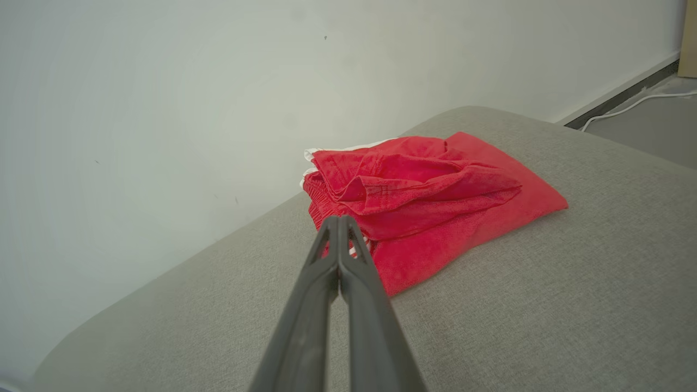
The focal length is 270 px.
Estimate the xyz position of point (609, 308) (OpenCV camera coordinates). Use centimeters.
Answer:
(16.1, 7.0, 15.8)

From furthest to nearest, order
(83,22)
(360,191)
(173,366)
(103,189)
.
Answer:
(103,189) > (83,22) > (173,366) > (360,191)

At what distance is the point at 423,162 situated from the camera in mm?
244

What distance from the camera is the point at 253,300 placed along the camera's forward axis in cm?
30.3

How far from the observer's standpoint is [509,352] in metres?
0.165

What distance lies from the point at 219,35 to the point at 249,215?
1.281 feet

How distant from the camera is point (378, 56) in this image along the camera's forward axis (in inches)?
22.19

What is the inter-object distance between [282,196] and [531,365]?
22.82 inches

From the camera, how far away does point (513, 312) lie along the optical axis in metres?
0.178

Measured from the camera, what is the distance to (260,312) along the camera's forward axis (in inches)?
11.16

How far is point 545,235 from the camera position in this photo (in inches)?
8.13

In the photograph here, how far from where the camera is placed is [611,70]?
0.699m

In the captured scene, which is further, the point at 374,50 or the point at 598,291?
the point at 374,50

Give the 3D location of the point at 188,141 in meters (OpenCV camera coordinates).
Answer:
(-0.339, -0.117, 0.566)

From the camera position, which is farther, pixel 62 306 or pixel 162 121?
pixel 62 306

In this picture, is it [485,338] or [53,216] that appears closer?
[485,338]

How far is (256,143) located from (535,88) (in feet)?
2.318

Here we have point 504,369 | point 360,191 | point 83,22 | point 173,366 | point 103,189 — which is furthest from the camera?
point 103,189

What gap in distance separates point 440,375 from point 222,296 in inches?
10.75

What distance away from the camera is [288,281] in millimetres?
297

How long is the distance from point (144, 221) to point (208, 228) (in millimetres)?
144

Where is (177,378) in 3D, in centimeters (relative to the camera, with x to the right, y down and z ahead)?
(-17.8, 19.1, 27.2)

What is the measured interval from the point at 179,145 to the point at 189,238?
23.5cm
